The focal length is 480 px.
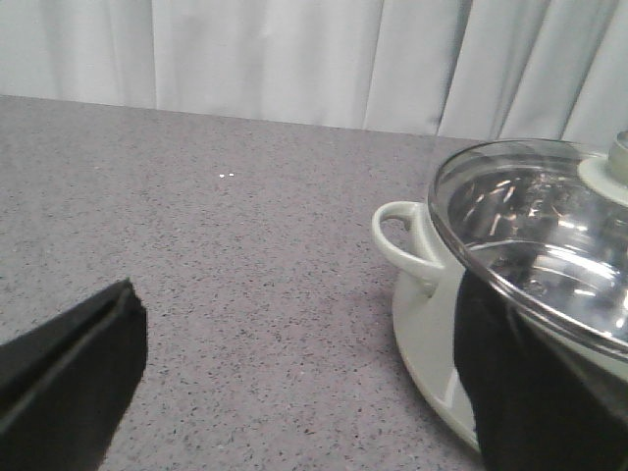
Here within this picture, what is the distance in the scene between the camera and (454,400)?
296 millimetres

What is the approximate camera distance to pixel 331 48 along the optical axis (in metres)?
0.703

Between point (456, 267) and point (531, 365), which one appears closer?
point (531, 365)

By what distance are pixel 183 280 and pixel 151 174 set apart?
0.204 meters

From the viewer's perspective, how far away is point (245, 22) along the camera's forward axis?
68.9 centimetres

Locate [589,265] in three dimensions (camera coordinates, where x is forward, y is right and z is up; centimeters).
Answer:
(39.7, 22.4, -4.2)

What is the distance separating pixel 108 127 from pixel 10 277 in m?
0.322

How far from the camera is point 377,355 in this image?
38.3 centimetres

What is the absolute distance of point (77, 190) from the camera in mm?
545

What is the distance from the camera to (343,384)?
358 millimetres

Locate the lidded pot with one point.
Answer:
(510, 285)

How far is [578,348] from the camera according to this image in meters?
0.231

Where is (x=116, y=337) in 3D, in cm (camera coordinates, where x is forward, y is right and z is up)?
(8.8, -3.6, -2.2)

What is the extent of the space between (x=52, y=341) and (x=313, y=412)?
0.290 m

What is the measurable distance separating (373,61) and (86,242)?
0.461 metres

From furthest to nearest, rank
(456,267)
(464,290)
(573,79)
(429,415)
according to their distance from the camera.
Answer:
(573,79), (429,415), (456,267), (464,290)

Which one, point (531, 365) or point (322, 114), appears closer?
point (531, 365)

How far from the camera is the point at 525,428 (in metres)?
0.081
